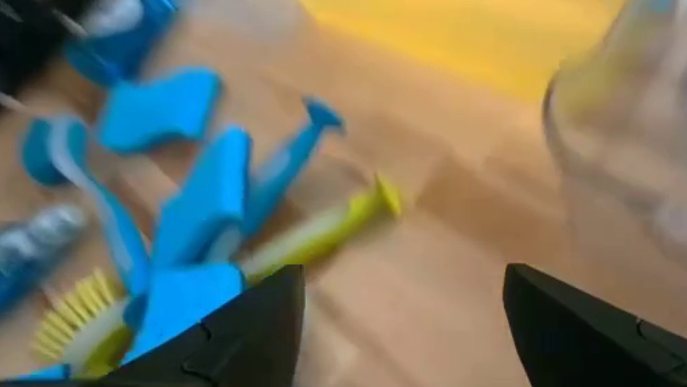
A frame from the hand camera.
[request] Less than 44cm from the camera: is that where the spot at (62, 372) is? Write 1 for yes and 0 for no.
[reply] 1
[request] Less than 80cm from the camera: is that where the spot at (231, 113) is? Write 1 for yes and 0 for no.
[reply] 1
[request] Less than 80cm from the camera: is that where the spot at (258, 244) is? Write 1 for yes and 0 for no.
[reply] 1
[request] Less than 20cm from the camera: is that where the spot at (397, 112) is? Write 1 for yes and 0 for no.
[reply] 0
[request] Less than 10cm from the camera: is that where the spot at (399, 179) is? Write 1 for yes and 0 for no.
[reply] 0
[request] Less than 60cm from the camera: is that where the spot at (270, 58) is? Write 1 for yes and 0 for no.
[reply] 1
